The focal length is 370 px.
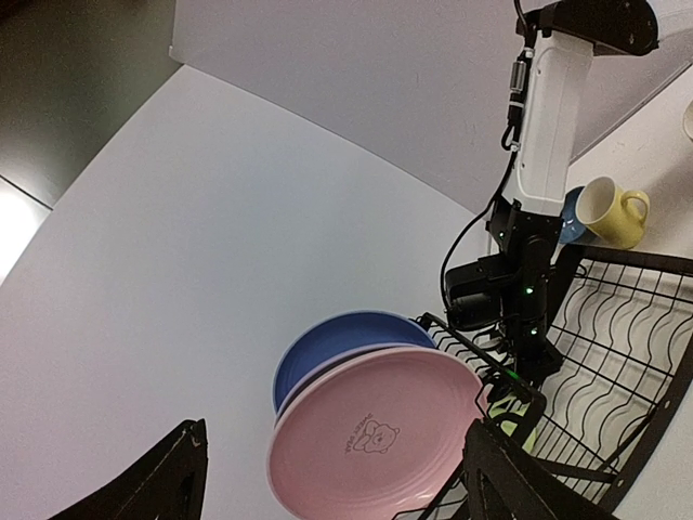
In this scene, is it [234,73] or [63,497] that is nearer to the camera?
[63,497]

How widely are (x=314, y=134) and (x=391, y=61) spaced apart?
0.268 m

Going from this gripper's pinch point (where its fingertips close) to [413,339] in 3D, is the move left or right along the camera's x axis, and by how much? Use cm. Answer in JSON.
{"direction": "right", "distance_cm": 8.5}

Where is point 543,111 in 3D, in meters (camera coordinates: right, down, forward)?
(0.187, -0.129, 0.281)

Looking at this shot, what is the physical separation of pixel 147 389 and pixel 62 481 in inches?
8.96

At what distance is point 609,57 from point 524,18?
0.411m

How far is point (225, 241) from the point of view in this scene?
2.215 feet

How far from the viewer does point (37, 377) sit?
445 mm

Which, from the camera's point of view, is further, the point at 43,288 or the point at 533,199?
the point at 43,288

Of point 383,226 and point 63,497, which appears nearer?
point 63,497

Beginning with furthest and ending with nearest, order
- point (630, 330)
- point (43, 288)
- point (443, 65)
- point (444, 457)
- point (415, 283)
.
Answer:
point (415, 283) → point (443, 65) → point (43, 288) → point (630, 330) → point (444, 457)

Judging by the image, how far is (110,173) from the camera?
2.103 feet

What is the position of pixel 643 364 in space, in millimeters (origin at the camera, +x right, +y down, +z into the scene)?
(375, 136, 327)

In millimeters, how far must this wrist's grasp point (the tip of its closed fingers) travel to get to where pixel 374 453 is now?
244

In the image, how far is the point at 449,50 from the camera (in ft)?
2.046

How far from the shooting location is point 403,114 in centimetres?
78.4

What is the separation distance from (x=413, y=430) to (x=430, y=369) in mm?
69

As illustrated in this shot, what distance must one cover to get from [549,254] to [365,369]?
226 mm

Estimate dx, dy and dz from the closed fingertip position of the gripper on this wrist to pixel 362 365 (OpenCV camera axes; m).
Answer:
(0.019, 0.028, 0.163)

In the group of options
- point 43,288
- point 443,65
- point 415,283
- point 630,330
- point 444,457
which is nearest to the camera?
point 444,457

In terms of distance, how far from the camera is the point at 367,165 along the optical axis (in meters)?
0.884

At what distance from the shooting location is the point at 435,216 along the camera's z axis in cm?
89.1

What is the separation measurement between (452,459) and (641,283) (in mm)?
355

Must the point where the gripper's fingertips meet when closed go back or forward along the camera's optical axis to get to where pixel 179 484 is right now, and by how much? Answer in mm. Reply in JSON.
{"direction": "back", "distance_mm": 20}

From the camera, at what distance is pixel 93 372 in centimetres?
49.1

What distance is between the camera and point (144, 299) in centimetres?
57.5

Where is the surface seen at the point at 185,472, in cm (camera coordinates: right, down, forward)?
(-3.8, 5.6, 7.7)
